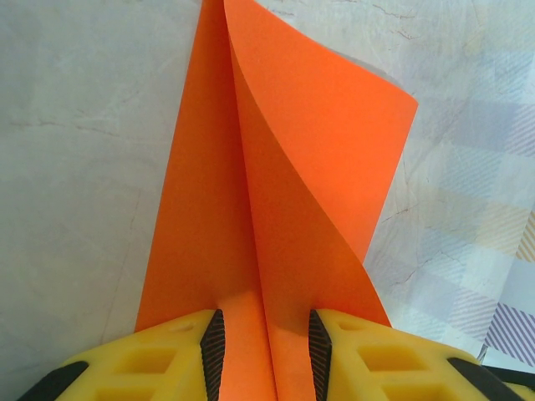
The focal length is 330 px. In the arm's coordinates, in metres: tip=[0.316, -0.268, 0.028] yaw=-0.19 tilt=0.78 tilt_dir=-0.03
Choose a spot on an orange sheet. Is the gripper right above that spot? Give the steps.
Orange sheet: pixel (290, 135)
Spot straight below the gripper: (244, 311)
Gap right in the picture: about 0.018 m
Gap up in the picture: about 0.050 m
Picture right, in the arm's axes = (cos(yaw), sin(yaw)) = (cos(-0.19), sin(-0.19)) = (0.982, -0.189)
Picture up, in the arm's axes = (-sin(yaw), cos(yaw)) = (0.189, 0.982)
Move = gap right * picture right + gap up * picture up = 0.018 * (0.982, -0.189) + 0.050 * (0.189, 0.982) = (0.027, 0.046) m
New position = tip + move = (0.316, -0.268) + (0.027, 0.046) = (0.343, -0.222) m
Length of the move = sqrt(0.027^2 + 0.046^2) = 0.053 m
Lined up (within 0.02 m)? 0.053 >= 0.02, so no
